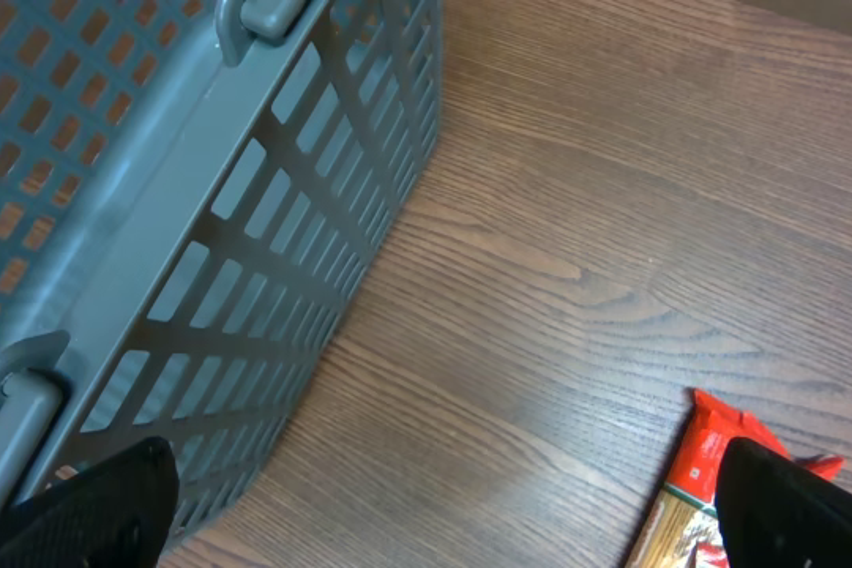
### What is the separation between the fingertips and the grey basket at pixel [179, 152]? Answer in cm. Just the number.
10.8

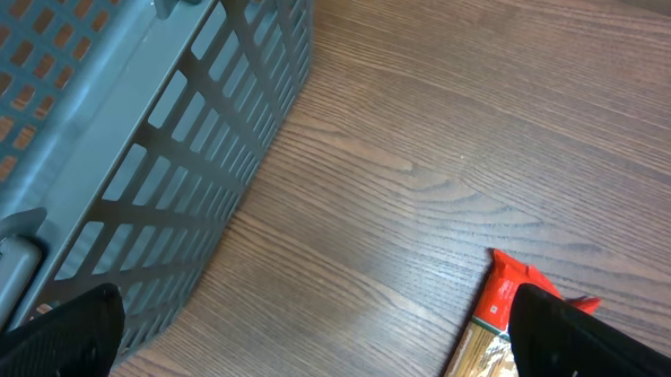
### What is the separation between the fingertips and the grey plastic basket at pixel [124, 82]? Answer in cm. Just the number.
10.0

